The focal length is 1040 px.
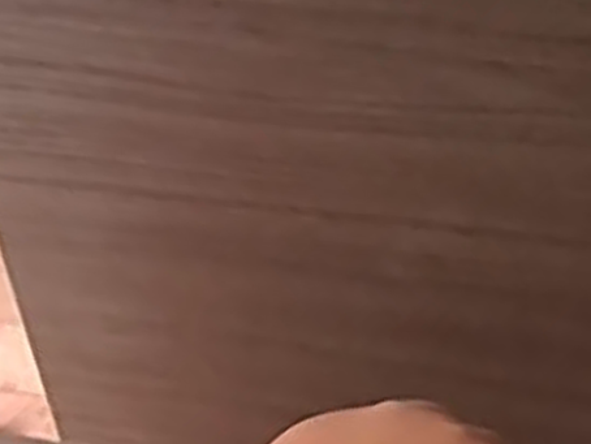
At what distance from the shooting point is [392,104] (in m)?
0.531

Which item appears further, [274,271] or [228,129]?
[274,271]

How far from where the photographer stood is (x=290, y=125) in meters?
0.555

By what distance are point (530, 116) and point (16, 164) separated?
12.16 inches

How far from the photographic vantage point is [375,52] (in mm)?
518

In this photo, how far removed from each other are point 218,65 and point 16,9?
0.375 feet

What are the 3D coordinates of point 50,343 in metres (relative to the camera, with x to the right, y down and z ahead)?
(-0.165, 0.082, 0.736)

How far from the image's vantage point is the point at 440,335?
649 millimetres

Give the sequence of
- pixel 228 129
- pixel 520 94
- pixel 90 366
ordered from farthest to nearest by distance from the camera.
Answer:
pixel 90 366 > pixel 228 129 > pixel 520 94

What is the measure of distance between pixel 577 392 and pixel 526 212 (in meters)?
0.160

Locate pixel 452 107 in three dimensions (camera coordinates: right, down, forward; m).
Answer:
(0.080, -0.059, 0.524)

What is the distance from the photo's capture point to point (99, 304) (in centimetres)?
70.3

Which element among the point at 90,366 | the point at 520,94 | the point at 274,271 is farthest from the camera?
the point at 90,366

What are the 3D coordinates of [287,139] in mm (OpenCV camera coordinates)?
(-4, -45, 563)

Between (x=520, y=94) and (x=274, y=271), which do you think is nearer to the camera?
(x=520, y=94)

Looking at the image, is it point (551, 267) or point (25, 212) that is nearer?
point (551, 267)

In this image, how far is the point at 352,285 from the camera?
0.627 metres

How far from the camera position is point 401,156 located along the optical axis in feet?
1.797

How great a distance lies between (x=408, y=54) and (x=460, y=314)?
18.8 centimetres

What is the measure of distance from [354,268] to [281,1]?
17.4 cm

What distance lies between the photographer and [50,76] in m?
0.593

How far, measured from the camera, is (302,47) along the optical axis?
20.71 inches

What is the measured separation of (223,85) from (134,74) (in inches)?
2.03
